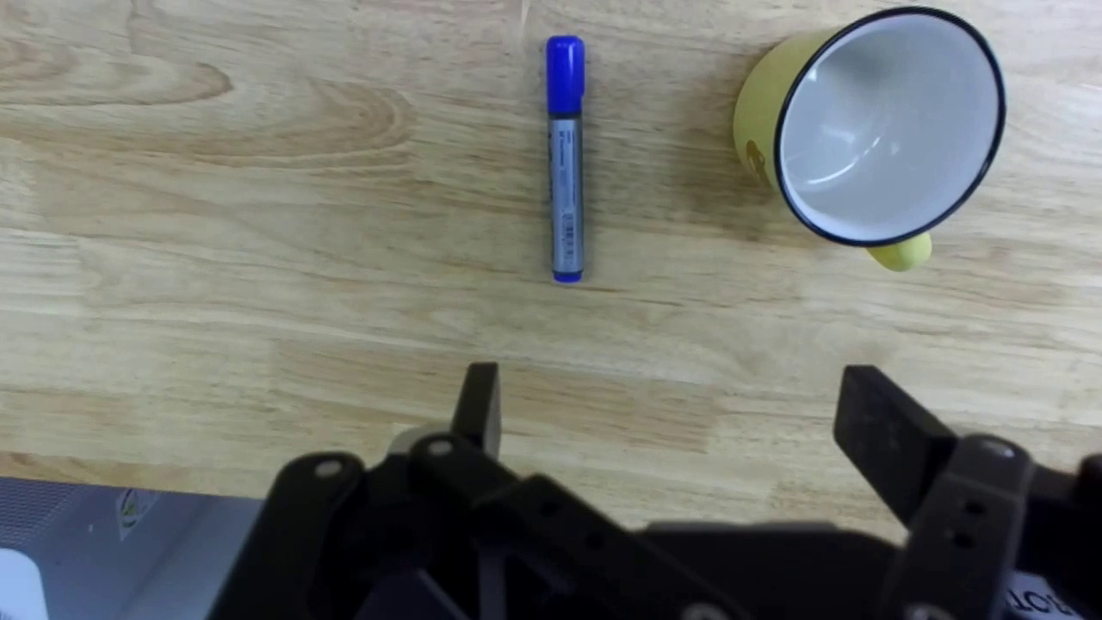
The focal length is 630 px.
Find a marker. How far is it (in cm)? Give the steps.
Pixel: (566, 177)
Endpoints: (565, 35), (565, 282)
Apparent size = 282 - 35 = 247 px
Real size: about 12.7 cm
Distance = focal length * real size / apparent size = 630 * 12.7 / 247 = 32.4 cm
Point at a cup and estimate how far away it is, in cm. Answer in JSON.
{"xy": [886, 129], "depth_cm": 32.7}
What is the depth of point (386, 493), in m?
0.111
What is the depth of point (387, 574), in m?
0.117
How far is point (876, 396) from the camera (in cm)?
14.1
